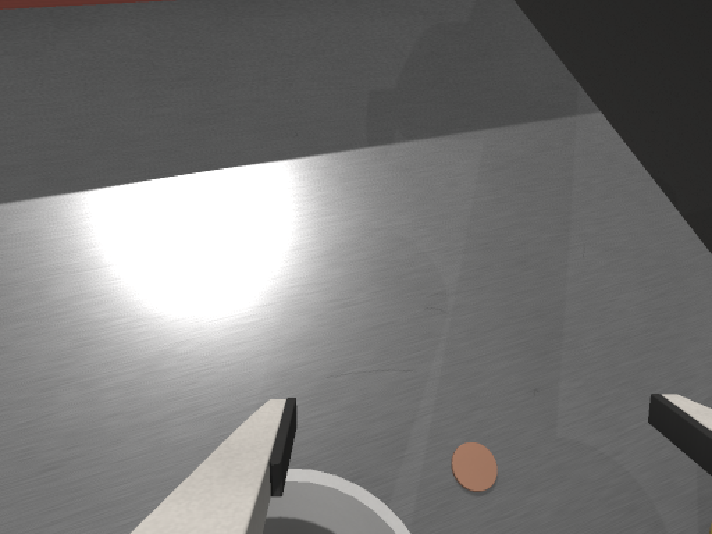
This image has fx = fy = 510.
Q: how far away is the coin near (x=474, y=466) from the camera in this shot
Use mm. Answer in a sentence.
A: It's roughly 212 mm from the lens.
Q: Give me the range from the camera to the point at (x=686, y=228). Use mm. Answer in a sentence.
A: It's 307 mm away.
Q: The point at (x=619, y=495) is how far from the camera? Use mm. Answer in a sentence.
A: The depth is 218 mm.
